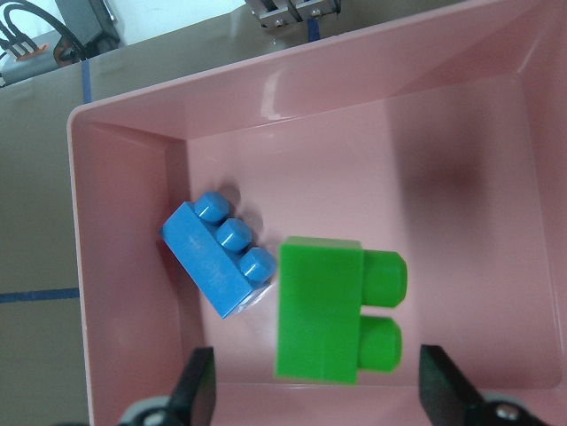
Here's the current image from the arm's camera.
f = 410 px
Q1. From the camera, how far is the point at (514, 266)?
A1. 0.285 m.

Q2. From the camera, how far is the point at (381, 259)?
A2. 0.161 m.

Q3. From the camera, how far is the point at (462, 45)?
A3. 0.240 m.

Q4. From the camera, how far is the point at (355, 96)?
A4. 0.307 m.

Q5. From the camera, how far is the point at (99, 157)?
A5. 0.313 m.

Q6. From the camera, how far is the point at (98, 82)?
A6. 0.412 m.

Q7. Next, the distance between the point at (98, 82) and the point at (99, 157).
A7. 0.141 m.

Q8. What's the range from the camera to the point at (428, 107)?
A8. 0.305 m.

